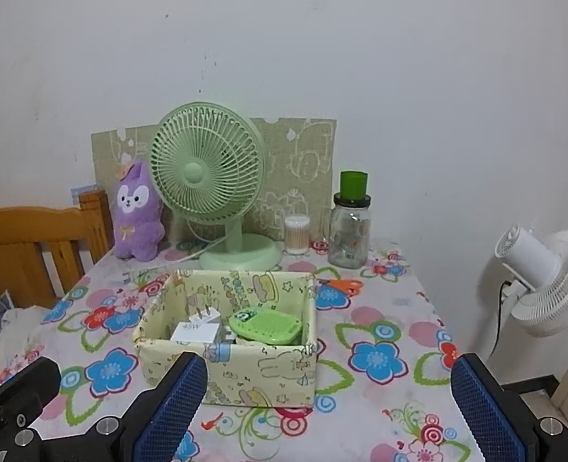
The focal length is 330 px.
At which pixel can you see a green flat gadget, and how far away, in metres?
(267,327), 0.395 metres

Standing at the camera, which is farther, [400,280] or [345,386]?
[400,280]

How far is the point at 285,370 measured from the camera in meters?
0.307

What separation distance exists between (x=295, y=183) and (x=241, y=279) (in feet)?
1.168

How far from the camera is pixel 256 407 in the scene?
0.340m

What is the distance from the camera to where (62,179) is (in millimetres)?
749

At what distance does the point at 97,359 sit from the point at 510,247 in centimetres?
82.1

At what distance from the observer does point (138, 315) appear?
50.9cm

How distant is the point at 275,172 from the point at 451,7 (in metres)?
0.577

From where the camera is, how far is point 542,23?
1.724 feet

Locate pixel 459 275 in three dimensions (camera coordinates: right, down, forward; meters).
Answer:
(0.476, 0.115, 0.803)

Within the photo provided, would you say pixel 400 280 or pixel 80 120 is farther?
pixel 80 120

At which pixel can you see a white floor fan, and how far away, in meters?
(551,280), 0.569 meters

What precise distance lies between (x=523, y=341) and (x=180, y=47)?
4.576 feet

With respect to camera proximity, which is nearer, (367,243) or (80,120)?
(367,243)

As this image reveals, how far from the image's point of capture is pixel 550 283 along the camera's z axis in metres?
0.569

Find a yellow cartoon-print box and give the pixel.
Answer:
(229, 371)

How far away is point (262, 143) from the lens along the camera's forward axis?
51.4cm

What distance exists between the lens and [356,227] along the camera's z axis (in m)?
0.618

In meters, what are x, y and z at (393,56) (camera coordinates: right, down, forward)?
(0.223, -0.390, 0.622)
